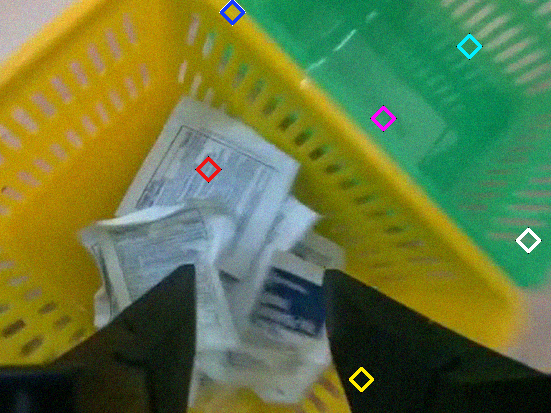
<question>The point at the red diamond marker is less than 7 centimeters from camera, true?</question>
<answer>no</answer>
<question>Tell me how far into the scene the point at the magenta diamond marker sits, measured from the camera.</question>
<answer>18.9 centimeters</answer>
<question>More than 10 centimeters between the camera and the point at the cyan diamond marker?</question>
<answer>yes</answer>
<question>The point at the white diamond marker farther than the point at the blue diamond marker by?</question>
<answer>2.5 centimeters</answer>
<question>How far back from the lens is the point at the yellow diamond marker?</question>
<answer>8.5 centimeters</answer>
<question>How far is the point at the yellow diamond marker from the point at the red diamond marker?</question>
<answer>8.5 centimeters</answer>
